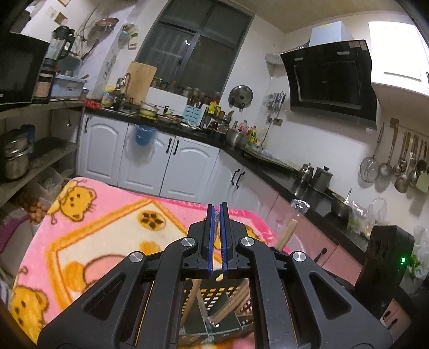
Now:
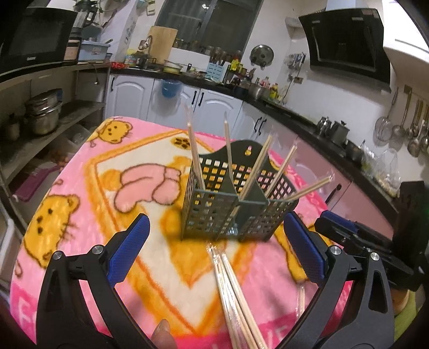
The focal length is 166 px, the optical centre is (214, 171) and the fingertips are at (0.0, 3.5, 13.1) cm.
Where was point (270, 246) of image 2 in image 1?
[247, 342]
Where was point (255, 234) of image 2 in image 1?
[232, 335]
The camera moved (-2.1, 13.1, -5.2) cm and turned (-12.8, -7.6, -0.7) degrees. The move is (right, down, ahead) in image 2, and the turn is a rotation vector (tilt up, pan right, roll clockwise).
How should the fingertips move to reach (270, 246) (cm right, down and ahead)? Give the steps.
Same point in image 1: (247, 342)
Lens distortion: too large to triangulate
Depth by eye ≈ 28.8 cm
Right of the camera ≈ 11.0 cm
Down from the camera ≈ 14.9 cm
Offset = (right, down, depth) − fingertips = (11.0, 14.9, 28.8) − (0.0, 3.5, 13.1) = (11.0, 11.4, 15.7) cm
Between the fingers? no
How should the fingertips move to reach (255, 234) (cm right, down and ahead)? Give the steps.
Same point in image 1: (232, 335)
Lens distortion: too large to triangulate
Depth by eye ≈ 28.4 cm
Right of the camera ≈ 7.7 cm
Down from the camera ≈ 11.8 cm
Offset = (right, down, depth) − fingertips = (7.7, 11.8, 28.4) − (0.0, 3.5, 13.1) = (7.7, 8.3, 15.3) cm
Between the fingers? no
